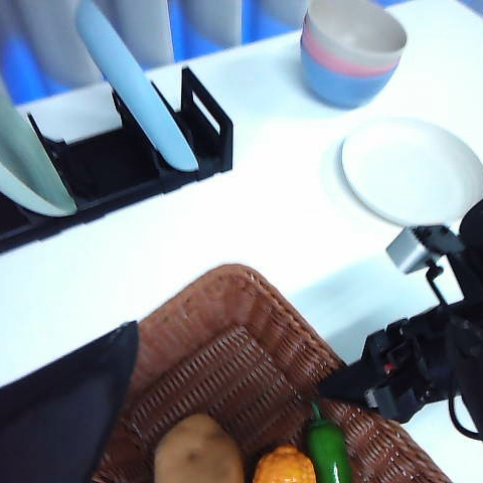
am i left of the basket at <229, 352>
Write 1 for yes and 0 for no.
0
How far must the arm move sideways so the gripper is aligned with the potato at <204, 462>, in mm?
left by 66
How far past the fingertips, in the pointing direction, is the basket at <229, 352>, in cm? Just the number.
26.5
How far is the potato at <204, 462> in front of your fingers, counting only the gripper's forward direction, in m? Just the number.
0.146
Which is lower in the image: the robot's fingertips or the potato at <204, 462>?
the potato at <204, 462>
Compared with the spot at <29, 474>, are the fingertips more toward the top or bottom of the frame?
top
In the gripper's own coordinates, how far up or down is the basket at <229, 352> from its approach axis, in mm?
down by 185
